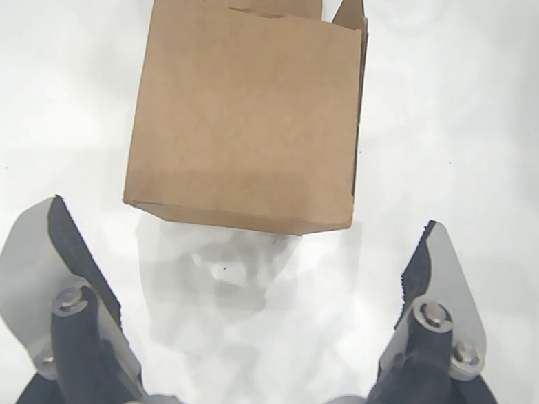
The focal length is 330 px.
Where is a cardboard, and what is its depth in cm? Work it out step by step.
Position in the image: (248, 111)
Edges: (141, 71), (360, 97)
Size in the image = √((360 - 141)² + (97 - 71)²) = 221 px
Physical size ≈ 8.2 cm
Distance = focal length × physical size / size in the image = 330 × 8.2 / 221 = 12.2 cm
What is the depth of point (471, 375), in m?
0.075
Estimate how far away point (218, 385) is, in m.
0.183
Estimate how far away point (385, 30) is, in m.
0.220
